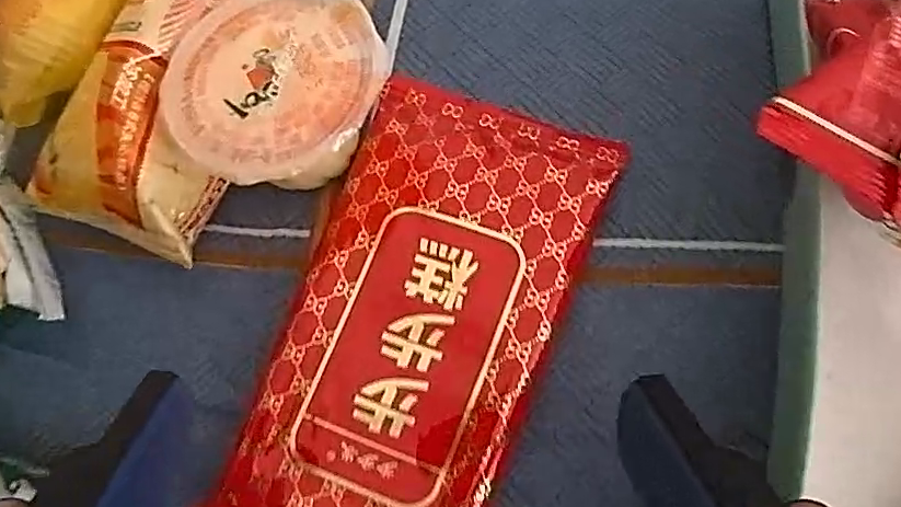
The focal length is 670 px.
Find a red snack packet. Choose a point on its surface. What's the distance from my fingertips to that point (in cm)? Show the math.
Where the fingertips would meet: at (404, 382), depth ≈ 12.9 cm
Red snack packet: at (390, 406), depth ≈ 13.0 cm
Ahead = object depth - fingertip depth = 13.0 - 12.9 = 0.1 cm
Right of the fingertips ≈ -0.3 cm
Down from the fingertips ≈ 0.5 cm
Distance = √(ahead² + right² + down²) = √(0.1² + (-0.3)² + 0.5²) = 0.6 cm
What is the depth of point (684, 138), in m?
0.15
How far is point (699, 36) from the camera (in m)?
0.16
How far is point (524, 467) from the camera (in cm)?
12.9
